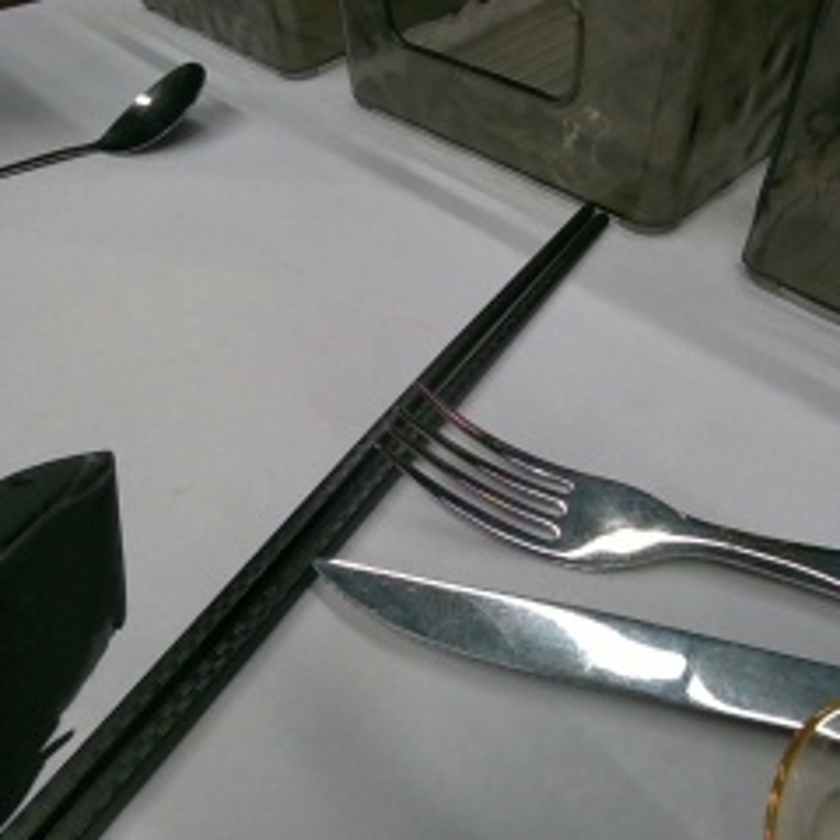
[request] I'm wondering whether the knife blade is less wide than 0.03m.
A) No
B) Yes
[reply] B
